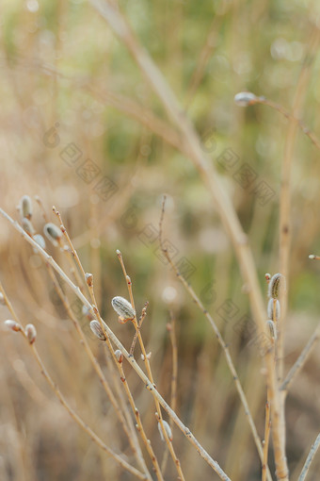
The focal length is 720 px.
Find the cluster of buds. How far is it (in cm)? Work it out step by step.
Position in the image: (274, 301)
Edge pixels: (272, 337), (276, 273)
Size in pixels = sqrt((276 - 272)**2 + (337 - 273)**2) = 64 px
Physical size ~ 4.8 cm
Distance from the camera = focal length * physical size / size in pixels = 720 * 4.8 / 64 = 54.0 cm
